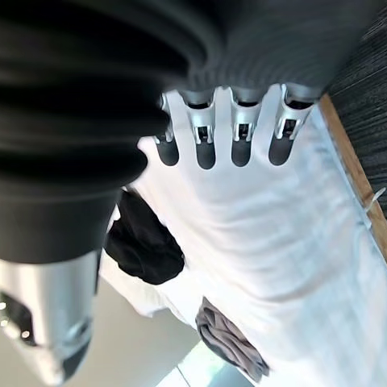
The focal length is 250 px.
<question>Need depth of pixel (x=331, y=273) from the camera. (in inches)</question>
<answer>Approx. 16.4 in</answer>
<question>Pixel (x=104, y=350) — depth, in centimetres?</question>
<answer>Approx. 159.1 cm</answer>
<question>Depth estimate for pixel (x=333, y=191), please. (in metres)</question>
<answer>Approx. 0.423 m</answer>
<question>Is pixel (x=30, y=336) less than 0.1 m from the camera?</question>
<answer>Yes</answer>
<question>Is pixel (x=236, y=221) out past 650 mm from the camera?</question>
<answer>No</answer>
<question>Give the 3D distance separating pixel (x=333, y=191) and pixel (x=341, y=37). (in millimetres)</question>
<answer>Approx. 405 mm</answer>
